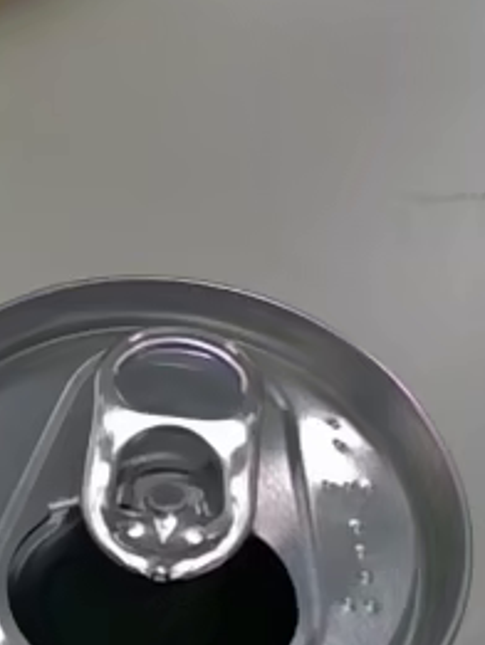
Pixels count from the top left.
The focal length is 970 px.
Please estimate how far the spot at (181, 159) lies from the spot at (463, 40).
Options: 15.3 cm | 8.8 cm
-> 15.3 cm
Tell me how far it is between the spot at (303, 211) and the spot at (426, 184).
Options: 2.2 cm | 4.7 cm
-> 4.7 cm
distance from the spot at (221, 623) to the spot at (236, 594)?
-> 0.3 cm
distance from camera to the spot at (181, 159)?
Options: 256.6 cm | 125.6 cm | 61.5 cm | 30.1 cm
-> 30.1 cm
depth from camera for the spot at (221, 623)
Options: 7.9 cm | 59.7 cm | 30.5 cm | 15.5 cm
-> 7.9 cm
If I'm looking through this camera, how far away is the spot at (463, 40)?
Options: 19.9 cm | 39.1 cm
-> 39.1 cm
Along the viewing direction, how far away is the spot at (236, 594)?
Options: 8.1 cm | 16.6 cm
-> 8.1 cm
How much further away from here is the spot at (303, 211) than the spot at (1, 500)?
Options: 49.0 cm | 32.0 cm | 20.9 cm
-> 20.9 cm
